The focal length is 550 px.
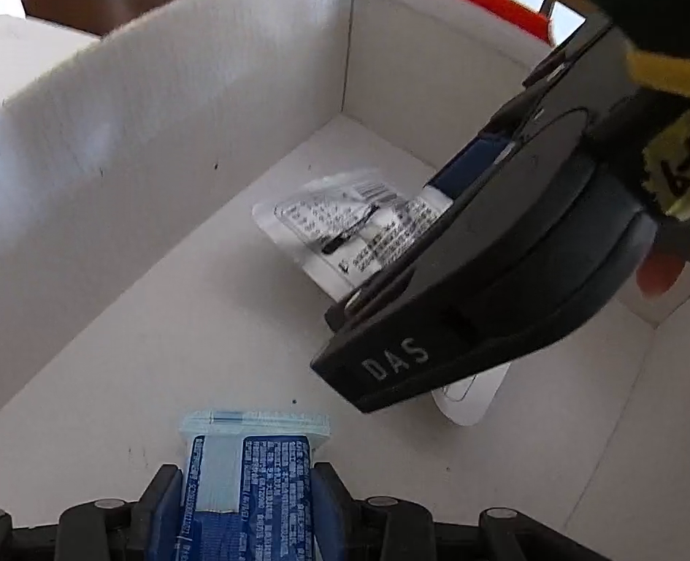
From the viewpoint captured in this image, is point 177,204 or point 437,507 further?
point 177,204

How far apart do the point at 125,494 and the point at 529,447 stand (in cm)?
15.7

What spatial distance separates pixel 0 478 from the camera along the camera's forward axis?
164 mm

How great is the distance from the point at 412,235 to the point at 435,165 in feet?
0.289

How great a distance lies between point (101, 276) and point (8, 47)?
27.1 centimetres

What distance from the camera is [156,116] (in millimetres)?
169

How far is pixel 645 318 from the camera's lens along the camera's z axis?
0.240 metres

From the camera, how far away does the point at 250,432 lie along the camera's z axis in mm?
148

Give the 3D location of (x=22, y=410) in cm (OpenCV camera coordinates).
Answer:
(-12.3, 4.8, 17.9)

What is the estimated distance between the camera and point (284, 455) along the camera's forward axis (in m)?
0.141

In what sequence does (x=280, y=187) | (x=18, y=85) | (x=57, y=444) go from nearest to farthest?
(x=57, y=444)
(x=280, y=187)
(x=18, y=85)

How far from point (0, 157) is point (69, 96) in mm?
26

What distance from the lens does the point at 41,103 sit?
12.8 cm

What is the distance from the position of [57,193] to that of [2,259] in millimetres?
26

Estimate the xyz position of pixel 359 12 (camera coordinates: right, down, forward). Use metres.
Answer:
(0.011, -0.118, 0.221)

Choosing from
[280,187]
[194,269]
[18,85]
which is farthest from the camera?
[18,85]

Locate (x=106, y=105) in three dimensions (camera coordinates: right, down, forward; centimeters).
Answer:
(-6.9, -5.5, 14.8)

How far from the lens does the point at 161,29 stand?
15.0 cm

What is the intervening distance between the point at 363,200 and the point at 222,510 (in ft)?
0.383

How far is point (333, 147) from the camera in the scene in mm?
268

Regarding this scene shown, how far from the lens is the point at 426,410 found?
0.207 m

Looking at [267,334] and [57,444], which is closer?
[57,444]

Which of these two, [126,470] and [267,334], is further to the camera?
[267,334]
